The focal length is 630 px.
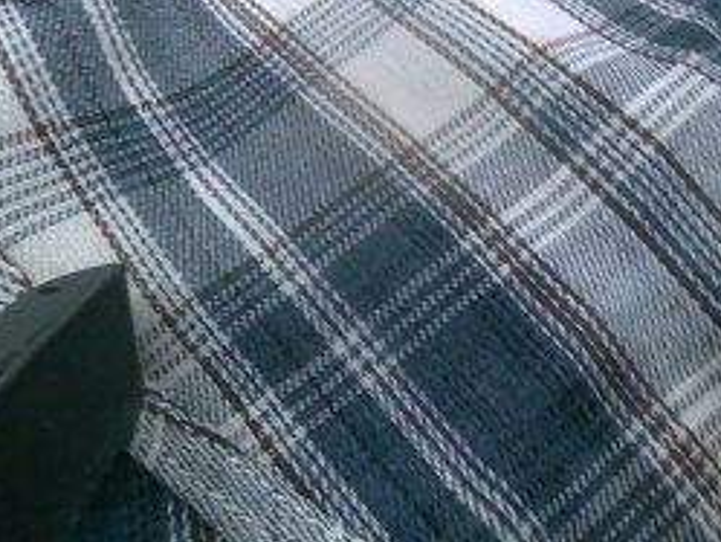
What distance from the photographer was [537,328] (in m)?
0.091

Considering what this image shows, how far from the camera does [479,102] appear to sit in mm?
108

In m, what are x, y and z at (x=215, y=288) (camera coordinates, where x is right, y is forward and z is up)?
(-0.022, 0.094, -0.003)

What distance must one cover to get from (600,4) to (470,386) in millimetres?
88

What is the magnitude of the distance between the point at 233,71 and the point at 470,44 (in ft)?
0.147

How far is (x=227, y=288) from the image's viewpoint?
0.094 metres

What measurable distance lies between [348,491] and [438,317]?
27 mm

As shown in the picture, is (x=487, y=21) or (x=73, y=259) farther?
(x=487, y=21)

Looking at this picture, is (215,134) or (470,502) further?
(215,134)

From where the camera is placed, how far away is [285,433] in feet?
0.282

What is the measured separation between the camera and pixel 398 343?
0.299 ft

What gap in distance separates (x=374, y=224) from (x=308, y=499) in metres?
0.041

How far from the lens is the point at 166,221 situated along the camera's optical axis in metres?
0.099

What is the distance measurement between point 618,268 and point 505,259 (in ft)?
0.056

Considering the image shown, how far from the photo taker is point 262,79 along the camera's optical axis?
0.116 m

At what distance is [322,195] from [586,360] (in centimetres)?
4.7

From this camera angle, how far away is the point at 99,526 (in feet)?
0.272

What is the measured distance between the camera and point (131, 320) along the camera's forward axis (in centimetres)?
9.3

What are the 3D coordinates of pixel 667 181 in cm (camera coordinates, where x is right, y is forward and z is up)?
(4.8, 9.6, 1.4)

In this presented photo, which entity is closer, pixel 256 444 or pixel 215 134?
pixel 256 444

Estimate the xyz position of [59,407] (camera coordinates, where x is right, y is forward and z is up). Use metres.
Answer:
(-0.033, 0.071, -0.015)
